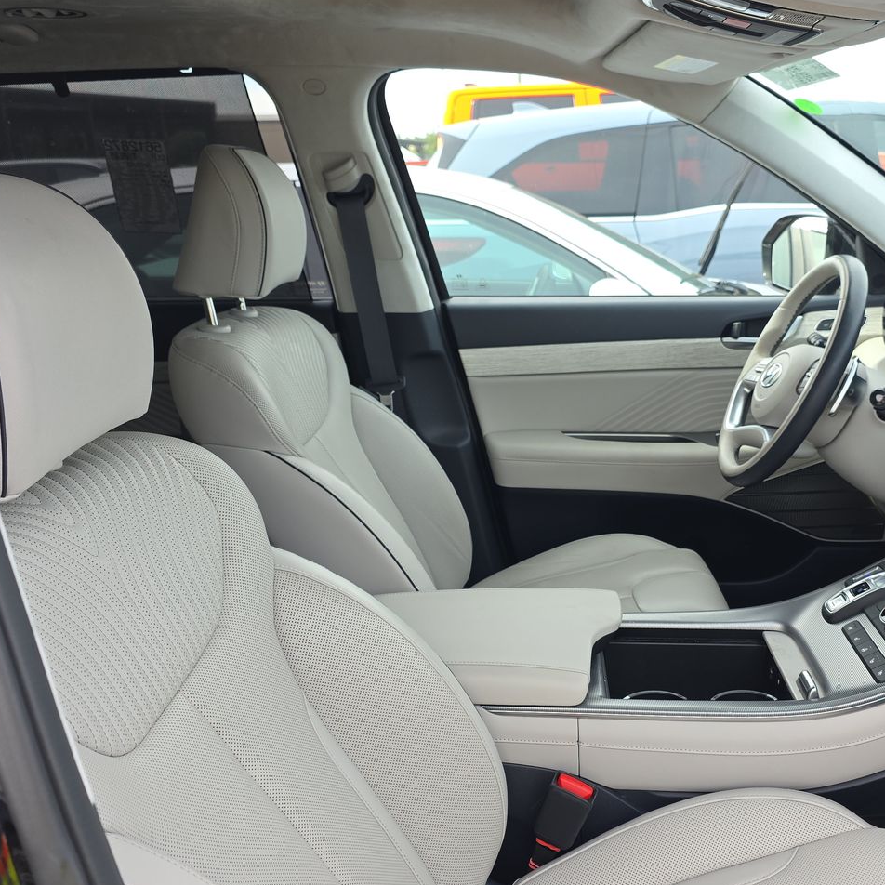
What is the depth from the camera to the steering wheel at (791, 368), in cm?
146.5
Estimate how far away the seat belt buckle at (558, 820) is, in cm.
106.1
